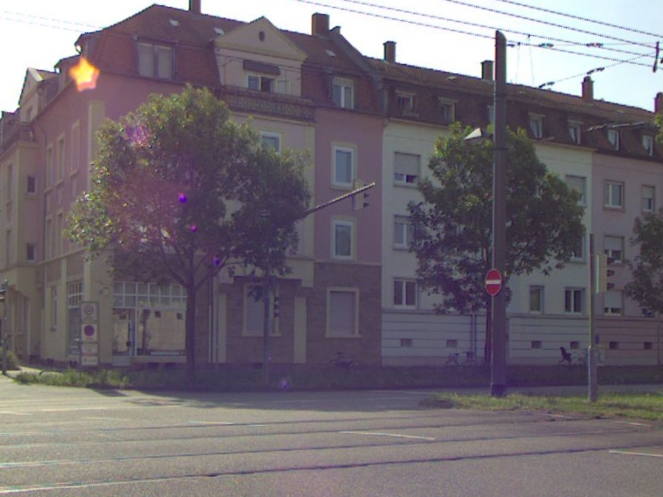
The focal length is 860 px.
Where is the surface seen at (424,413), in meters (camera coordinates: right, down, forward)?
(1.56, 2.72, 14.82)

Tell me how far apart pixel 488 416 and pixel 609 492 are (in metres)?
6.51

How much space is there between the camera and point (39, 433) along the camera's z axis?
1086 cm

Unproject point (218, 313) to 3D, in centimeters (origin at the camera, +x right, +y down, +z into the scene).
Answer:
(-516, 285, 3886)

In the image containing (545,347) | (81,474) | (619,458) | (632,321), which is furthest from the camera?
(632,321)

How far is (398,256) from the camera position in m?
44.9

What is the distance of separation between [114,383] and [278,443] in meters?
18.7

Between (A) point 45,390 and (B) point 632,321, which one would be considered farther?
(B) point 632,321

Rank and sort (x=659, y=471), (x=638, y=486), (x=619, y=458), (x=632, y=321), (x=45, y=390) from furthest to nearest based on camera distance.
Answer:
(x=632, y=321) > (x=45, y=390) > (x=619, y=458) > (x=659, y=471) > (x=638, y=486)

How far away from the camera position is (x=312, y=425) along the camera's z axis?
1260 centimetres

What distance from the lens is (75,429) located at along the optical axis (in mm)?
11612

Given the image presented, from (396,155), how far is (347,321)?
875cm

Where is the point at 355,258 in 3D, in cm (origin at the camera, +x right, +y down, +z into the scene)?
(111, 48, 4337)

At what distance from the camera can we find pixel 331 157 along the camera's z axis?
4313 centimetres

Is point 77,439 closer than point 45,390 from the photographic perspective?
Yes

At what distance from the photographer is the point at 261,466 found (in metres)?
8.54

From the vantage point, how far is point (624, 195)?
54112 mm

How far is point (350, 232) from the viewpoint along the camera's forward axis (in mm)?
43450

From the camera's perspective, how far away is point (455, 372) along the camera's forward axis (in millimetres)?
34750

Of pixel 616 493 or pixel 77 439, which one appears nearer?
pixel 616 493

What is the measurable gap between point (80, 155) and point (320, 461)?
31252mm

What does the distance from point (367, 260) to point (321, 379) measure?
1420cm

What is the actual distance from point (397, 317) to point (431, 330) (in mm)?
2208
